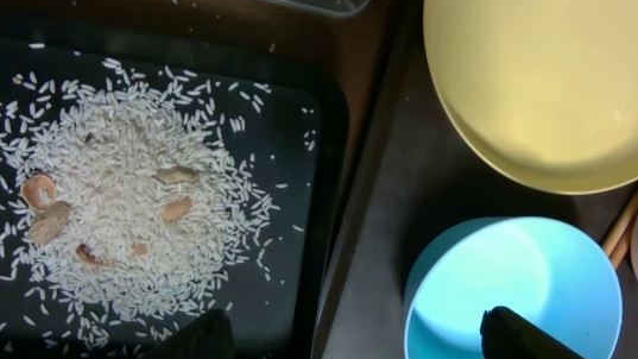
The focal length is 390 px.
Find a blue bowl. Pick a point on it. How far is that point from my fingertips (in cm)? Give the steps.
Where the fingertips would meet: at (350, 328), depth ≈ 9.5 cm
Blue bowl: at (526, 264), depth ≈ 24.5 cm
Ahead = object depth − fingertip depth = 24.5 − 9.5 = 15.0 cm
Right of the fingertips ≈ 11.1 cm
Down from the fingertips ≈ 1.2 cm
Straight-line distance = √(ahead² + right² + down²) = √(15.0² + 11.1² + 1.2²) = 18.7 cm
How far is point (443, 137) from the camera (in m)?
0.224
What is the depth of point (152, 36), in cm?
19.5
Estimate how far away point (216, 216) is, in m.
0.212
